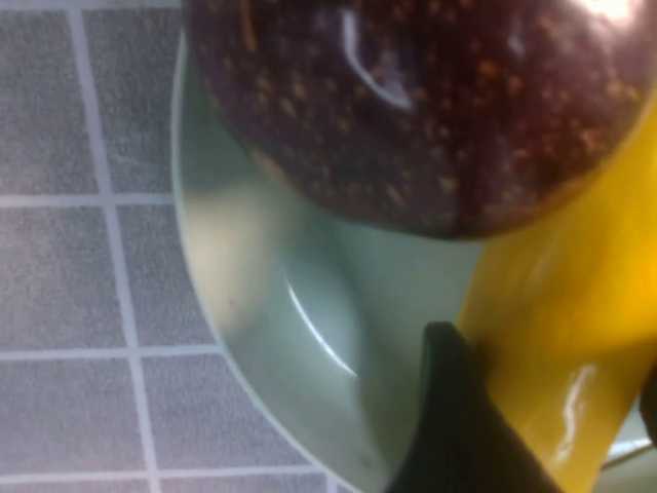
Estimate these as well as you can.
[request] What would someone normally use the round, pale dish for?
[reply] It is normally used for holding or serving food.
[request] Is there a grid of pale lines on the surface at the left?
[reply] Yes, pale lines cross the grey surface in a grid.
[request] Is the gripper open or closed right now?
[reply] The gripper looks at least partly open, with its dark fingers apart on either side of the yellow object.
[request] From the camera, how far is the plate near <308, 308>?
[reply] 14.6cm.
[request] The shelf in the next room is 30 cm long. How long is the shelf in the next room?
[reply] 30 cm
